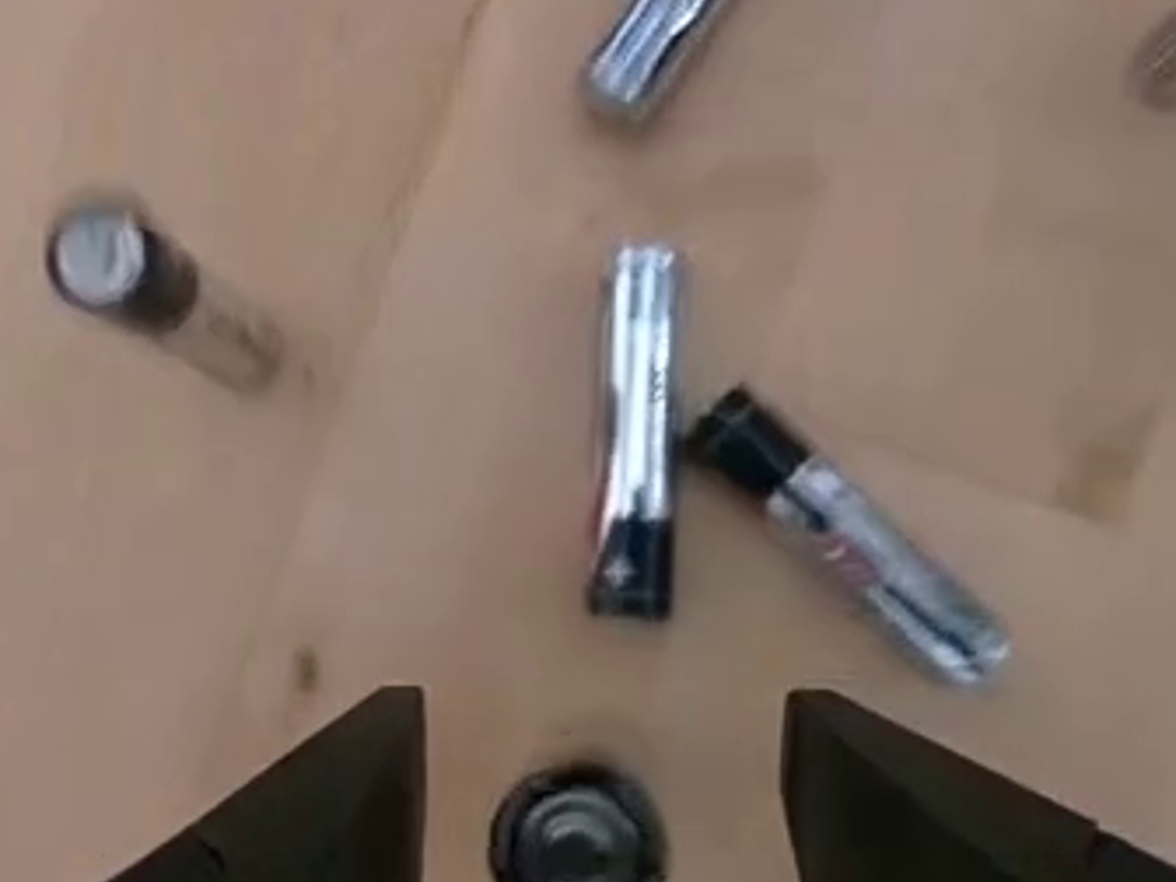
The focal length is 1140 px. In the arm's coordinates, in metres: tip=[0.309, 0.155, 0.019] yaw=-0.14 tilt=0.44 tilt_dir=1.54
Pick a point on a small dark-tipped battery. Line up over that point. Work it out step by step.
Small dark-tipped battery: at (635, 530)
Spot straight below the gripper: (620, 715)
Error right in the image ≈ 0.001 m
Error up in the image ≈ 0.021 m
Image right, in the arm's axes = (cos(yaw), sin(yaw)) = (cos(-0.14), sin(-0.14)) = (0.990, -0.140)
Image up, in the arm's axes = (-sin(yaw), cos(yaw)) = (0.140, 0.990)
Move = error right × image right + error up × image up = 0.001 × (0.990, -0.140) + 0.021 × (0.140, 0.990) = (0.004, 0.021) m
New position = tip + move = (0.309, 0.155) + (0.004, 0.021) = (0.313, 0.176) m
Distance to move = √(0.004² + 0.021²) = 0.021 m
Already lined up (within 0.02 m)? 0.021 ≥ 0.02, so no
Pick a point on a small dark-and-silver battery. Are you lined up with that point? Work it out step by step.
Small dark-and-silver battery: at (131, 278)
Spot straight below the gripper: (620, 715)
Error right in the image ≈ -0.043 m
Error up in the image ≈ 0.040 m
Image right, in the arm's axes = (cos(yaw), sin(yaw)) = (cos(-0.14), sin(-0.14)) = (0.990, -0.140)
Image up, in the arm's axes = (-sin(yaw), cos(yaw)) = (0.140, 0.990)
Move = error right × image right + error up × image up = -0.043 × (0.990, -0.140) + 0.040 × (0.140, 0.990) = (-0.037, 0.046) m
New position = tip + move = (0.309, 0.155) + (-0.037, 0.046) = (0.272, 0.201) m
Distance to move = √((-0.037)² + 0.046²) = 0.059 m
Lined up (within 0.02 m)? 0.059 ≥ 0.02, so no
